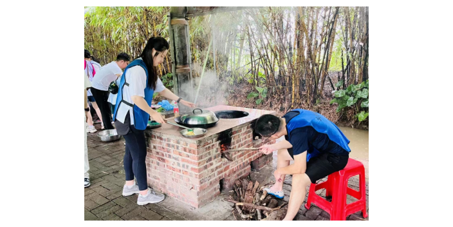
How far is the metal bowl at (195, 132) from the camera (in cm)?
294.3
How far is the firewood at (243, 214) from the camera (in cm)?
283.7
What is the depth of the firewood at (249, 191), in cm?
314.2
